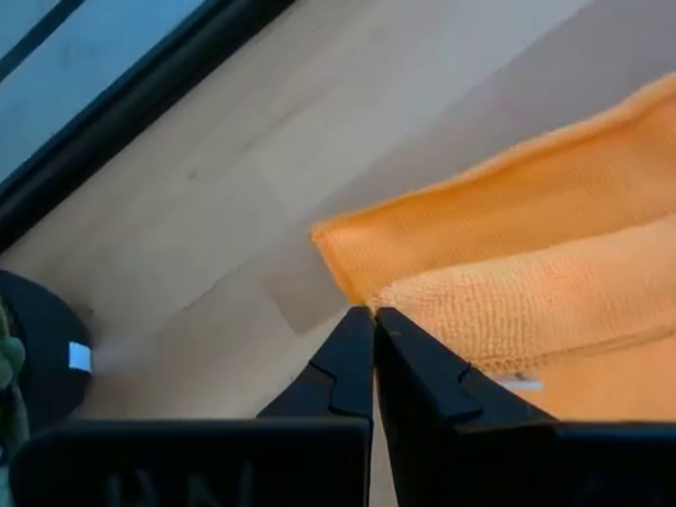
Looking at this photo, what's the depth of point (286, 52)?
A. 15.9 centimetres
B. 24.0 centimetres
Answer: B
How far does point (531, 90) lie from the point of view of this shot?
A. 20.9 centimetres
B. 151.6 centimetres
C. 78.3 centimetres
D. 40.5 centimetres
Answer: A
Any idea how far point (193, 214) is from point (531, 90)?
A. 17.6 centimetres
B. 8.3 centimetres
C. 4.0 centimetres
Answer: A
Work out how far point (42, 214) is from the camera's viewpoint.
A. 52.4 centimetres
B. 26.8 centimetres
C. 201.3 centimetres
D. 102.7 centimetres
Answer: B
Check whether point (561, 386) lies at a greater depth than point (193, 214).
A. No
B. Yes
Answer: A
Determine whether point (668, 48) is positioned at a distance of less than 40 centimetres from the camera.
A. Yes
B. No
Answer: A
Roughly how far is point (561, 386) from point (42, 214) in the actual scene?
A. 29.1 centimetres
B. 11.7 centimetres
C. 18.4 centimetres
Answer: A
How far back from the lens is point (102, 258)?
A. 24.8 centimetres
B. 47.4 centimetres
Answer: A
